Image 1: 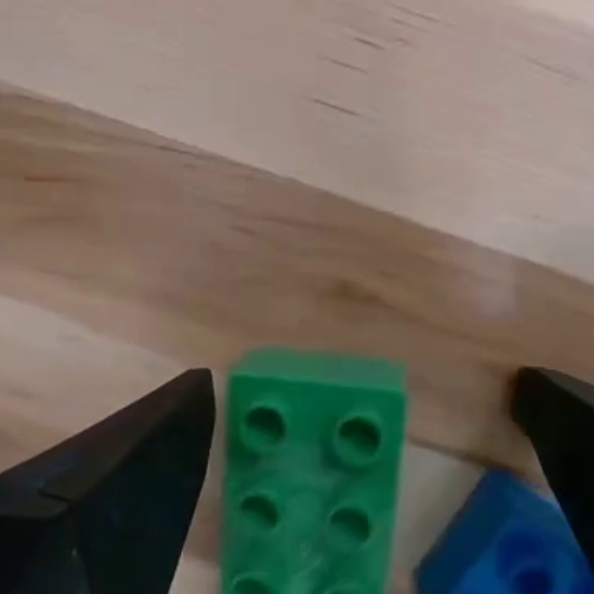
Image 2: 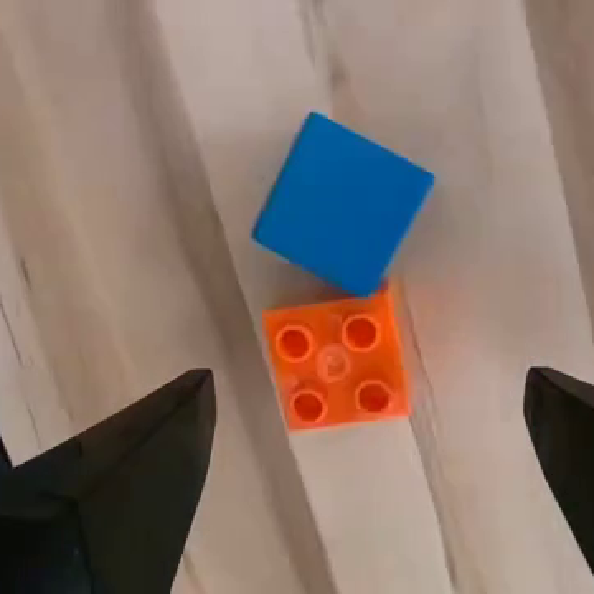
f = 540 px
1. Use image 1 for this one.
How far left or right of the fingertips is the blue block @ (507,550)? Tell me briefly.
2.4 cm right.
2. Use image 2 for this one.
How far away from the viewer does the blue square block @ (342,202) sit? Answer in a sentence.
The camera is 11.8 cm from the blue square block @ (342,202).
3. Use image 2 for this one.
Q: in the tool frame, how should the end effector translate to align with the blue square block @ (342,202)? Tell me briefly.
Approximately 0.7 cm left and 3.4 cm up.
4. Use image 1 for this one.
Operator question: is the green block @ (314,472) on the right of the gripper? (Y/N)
N
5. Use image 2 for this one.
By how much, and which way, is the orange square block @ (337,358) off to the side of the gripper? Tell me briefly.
Should be 0.8 cm left.
